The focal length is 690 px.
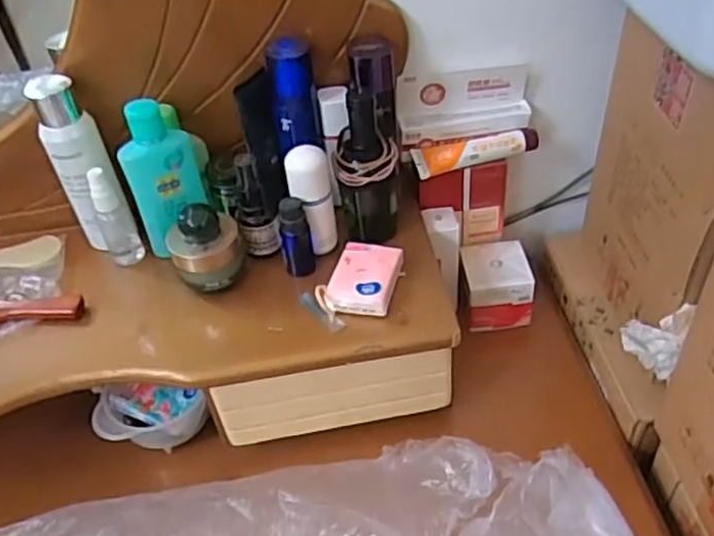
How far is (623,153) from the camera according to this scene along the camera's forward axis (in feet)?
2.13

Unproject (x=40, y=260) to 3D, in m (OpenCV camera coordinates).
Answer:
(-0.303, -0.007, 0.694)

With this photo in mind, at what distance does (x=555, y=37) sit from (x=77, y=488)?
2.321 ft

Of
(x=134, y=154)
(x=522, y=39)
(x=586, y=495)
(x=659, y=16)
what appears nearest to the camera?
(x=659, y=16)

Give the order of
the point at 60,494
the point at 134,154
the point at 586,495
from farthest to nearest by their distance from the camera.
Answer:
the point at 60,494 > the point at 134,154 > the point at 586,495

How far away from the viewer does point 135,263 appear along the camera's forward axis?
69.8 cm

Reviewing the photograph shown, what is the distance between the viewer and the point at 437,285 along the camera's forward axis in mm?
631

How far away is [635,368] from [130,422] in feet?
1.61

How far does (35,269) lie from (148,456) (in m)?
0.22

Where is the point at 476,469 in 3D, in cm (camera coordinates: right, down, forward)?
(10.6, 17.8, 60.3)

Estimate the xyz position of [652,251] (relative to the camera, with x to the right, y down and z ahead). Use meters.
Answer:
(0.270, -0.015, 0.615)

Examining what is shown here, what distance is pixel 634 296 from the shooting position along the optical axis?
0.67 m

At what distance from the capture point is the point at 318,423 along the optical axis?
66.6 centimetres

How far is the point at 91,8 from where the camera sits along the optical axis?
1.952 ft

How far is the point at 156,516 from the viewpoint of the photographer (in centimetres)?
60.2

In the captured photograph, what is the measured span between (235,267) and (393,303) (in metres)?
0.15

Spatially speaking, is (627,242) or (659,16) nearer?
(659,16)

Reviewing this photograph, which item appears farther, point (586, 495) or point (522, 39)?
point (522, 39)

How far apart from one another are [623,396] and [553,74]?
14.72 inches

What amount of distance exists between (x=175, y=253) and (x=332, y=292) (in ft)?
0.47

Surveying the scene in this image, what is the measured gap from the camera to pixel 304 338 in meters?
0.61

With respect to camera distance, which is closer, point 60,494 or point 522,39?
point 60,494

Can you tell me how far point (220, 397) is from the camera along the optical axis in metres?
0.61
